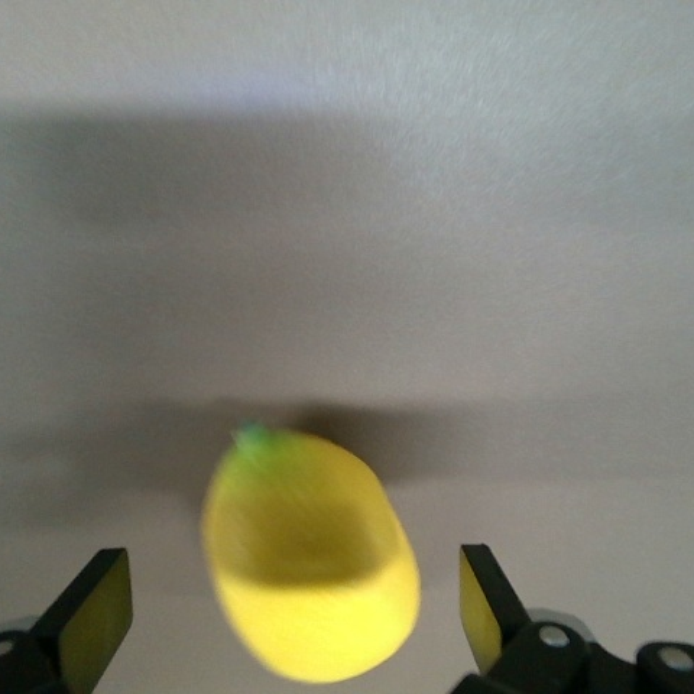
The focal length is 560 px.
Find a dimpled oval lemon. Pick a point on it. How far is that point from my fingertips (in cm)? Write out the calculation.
Where the fingertips would meet: pixel (296, 553), depth ≈ 16.4 cm
Dimpled oval lemon: pixel (311, 563), depth ≈ 15.1 cm
Forward = object depth − fingertip depth = 15.1 − 16.4 = -1.3 cm
Right of the fingertips ≈ 0.5 cm
Down from the fingertips ≈ -0.2 cm
Total distance = √(forward² + right² + down²) = √((-1.3)² + 0.5² + (-0.2)²) = 1.4 cm
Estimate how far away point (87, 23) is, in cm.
15.1
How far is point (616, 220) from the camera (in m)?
0.176
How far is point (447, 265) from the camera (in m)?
0.179
